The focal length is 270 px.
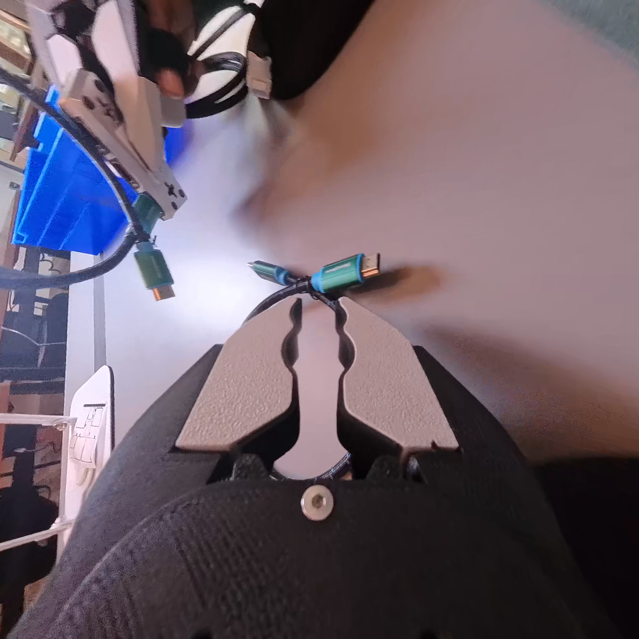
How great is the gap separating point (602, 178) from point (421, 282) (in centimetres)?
8.0

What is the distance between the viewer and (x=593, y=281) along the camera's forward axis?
107 millimetres

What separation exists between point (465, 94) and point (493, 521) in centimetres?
19.6

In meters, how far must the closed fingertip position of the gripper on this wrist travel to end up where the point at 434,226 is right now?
0.08

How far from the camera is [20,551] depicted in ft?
3.97

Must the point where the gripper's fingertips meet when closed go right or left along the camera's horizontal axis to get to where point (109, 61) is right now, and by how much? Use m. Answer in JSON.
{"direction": "left", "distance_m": 0.142}

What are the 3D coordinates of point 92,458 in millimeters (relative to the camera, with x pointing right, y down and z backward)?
(-289, 177, -341)

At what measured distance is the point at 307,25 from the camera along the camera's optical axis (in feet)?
0.68

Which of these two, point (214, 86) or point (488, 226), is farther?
point (214, 86)

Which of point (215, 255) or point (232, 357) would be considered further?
point (215, 255)

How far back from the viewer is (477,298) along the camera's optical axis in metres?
0.13

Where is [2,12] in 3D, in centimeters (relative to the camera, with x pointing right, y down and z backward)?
(-72.8, -70.7, -61.7)

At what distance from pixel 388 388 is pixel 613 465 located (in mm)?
90

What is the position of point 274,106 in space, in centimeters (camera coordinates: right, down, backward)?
(-4.2, -19.7, -24.9)

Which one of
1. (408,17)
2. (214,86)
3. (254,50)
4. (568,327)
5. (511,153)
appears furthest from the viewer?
(214,86)

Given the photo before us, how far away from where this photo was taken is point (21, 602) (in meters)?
1.08

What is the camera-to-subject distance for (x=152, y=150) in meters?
0.20

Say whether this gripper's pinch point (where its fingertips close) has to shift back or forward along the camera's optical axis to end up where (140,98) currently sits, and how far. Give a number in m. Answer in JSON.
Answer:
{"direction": "forward", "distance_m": 0.041}

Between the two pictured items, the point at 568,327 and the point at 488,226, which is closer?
the point at 568,327

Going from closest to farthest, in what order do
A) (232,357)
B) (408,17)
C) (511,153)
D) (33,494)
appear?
1. (232,357)
2. (511,153)
3. (408,17)
4. (33,494)

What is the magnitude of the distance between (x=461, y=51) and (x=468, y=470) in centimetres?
21.4

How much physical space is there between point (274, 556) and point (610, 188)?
168mm

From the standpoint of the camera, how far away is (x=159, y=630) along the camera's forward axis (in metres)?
0.04

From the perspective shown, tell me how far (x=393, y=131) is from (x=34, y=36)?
0.27 m

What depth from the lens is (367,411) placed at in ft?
0.23

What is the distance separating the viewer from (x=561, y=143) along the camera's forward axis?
4.73 inches

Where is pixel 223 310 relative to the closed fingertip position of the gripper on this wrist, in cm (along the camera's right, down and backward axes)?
(-8.9, 0.1, -10.4)
